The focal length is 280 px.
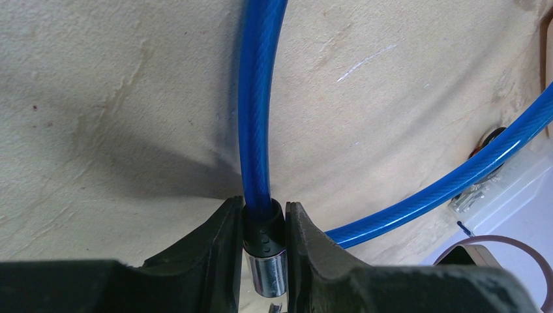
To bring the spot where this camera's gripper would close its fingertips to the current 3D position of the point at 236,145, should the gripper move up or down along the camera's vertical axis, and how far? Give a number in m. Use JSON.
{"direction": "up", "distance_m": 0.030}

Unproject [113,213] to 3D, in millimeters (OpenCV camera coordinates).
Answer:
(-74, 24, 122)

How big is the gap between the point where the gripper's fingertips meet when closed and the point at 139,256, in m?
0.074

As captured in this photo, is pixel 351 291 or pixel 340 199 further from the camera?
pixel 340 199

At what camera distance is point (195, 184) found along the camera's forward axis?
0.443ft

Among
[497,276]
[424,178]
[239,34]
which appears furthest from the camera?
[424,178]

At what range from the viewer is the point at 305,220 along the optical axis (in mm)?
108

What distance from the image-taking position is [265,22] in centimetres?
9.3

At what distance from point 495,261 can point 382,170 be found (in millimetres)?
107

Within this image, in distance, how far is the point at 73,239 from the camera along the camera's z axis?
12.1 cm

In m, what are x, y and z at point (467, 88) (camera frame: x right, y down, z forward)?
(0.139, -0.053, 0.206)

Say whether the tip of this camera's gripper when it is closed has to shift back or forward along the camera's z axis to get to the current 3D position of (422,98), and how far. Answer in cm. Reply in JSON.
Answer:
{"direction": "forward", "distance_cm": 3.6}

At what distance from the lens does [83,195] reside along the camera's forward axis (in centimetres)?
10.9

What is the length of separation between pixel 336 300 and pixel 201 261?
0.038 meters

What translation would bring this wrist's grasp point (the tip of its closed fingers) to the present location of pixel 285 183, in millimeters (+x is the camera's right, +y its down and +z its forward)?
(11, -9, 23)

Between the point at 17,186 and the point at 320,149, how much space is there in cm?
13.4

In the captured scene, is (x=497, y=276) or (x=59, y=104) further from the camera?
(x=59, y=104)

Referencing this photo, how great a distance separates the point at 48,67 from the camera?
0.255ft

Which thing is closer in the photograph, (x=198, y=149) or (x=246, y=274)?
(x=198, y=149)

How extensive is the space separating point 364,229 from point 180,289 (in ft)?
0.413

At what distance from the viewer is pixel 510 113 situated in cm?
28.9

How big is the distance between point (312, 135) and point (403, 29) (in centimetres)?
6.9

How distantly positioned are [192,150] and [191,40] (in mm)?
47

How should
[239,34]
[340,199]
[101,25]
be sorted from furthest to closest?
[340,199]
[239,34]
[101,25]

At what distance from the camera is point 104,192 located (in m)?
0.113

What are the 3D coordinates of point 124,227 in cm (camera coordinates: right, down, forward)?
(-7.4, 3.2, 13.1)

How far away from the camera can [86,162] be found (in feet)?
0.331
